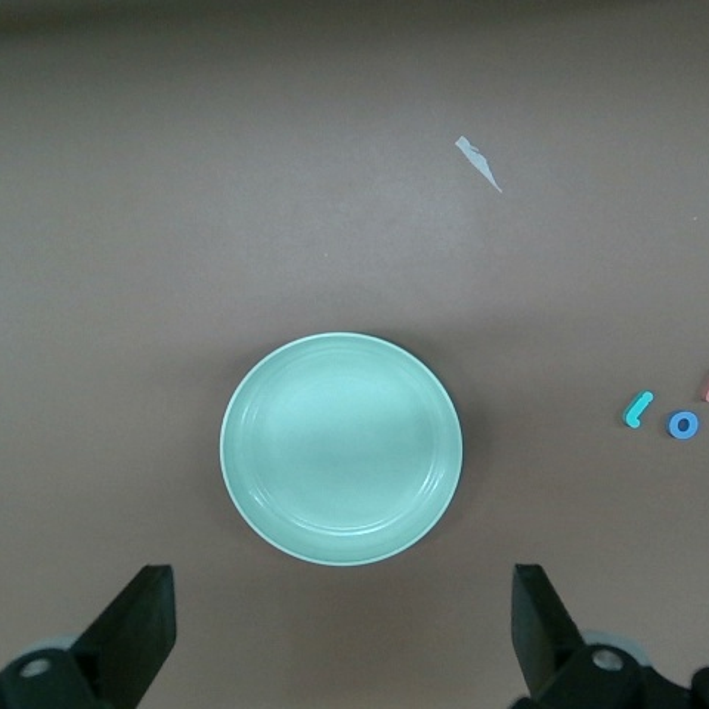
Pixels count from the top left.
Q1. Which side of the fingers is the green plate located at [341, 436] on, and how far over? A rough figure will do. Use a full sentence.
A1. The left/right displacement of the green plate located at [341, 436] relative to the tool tip is 2 cm left.

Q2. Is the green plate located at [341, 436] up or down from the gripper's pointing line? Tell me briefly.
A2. Shift down.

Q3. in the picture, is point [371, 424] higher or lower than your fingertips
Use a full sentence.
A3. Point [371, 424] is higher in the picture.

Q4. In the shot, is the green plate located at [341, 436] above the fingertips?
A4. Yes.

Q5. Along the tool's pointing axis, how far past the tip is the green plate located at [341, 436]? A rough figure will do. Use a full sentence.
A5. The approach-axis offset between the TCP and the green plate located at [341, 436] is 32 cm.

